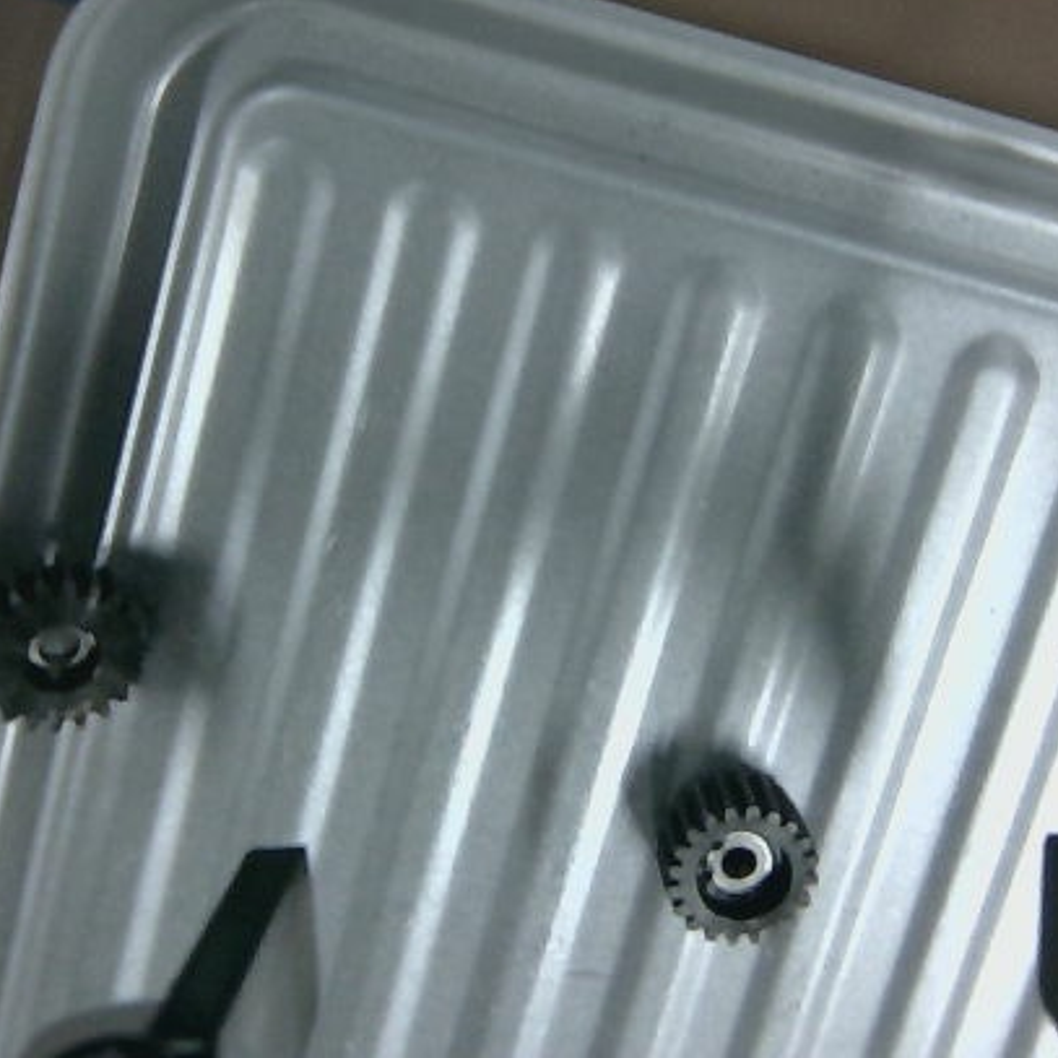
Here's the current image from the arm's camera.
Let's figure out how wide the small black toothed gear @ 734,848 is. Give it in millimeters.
21 millimeters.
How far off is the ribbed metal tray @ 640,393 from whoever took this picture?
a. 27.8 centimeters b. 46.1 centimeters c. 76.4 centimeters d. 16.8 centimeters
d
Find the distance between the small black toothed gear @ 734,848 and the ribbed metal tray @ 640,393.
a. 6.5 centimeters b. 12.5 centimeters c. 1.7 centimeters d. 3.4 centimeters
a
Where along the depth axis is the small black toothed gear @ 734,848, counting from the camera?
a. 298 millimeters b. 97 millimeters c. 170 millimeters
c
